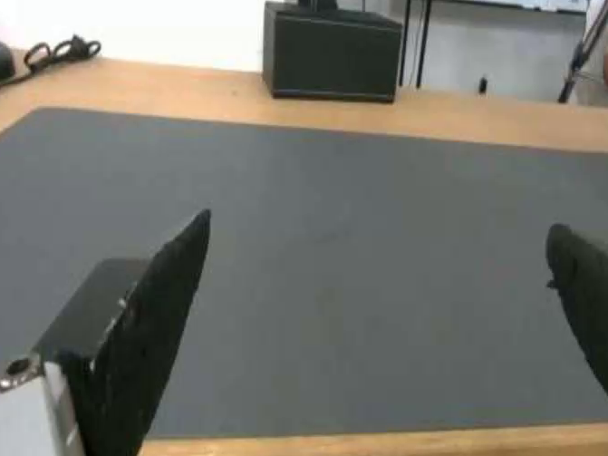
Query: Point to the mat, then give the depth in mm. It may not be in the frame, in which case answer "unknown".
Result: (343, 273), 328 mm
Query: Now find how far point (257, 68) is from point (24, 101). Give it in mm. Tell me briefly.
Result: Roughly 367 mm.
